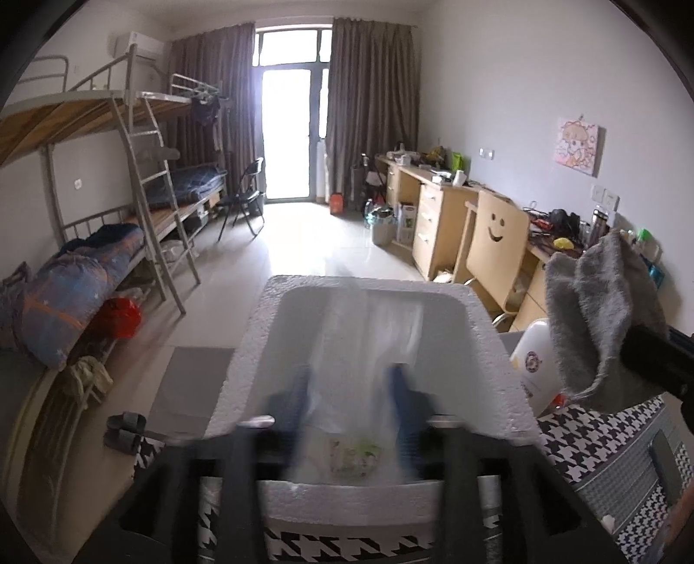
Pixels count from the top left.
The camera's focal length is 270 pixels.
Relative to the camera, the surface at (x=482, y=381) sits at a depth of 0.15 metres.
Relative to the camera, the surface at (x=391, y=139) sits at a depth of 3.01 metres.
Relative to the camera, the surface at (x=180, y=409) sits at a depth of 0.26 metres.
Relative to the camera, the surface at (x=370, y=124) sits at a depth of 2.83 metres.
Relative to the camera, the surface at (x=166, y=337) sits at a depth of 1.32 metres.
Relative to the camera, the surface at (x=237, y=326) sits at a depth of 1.46 metres.
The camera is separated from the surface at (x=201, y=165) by 2.70 metres.
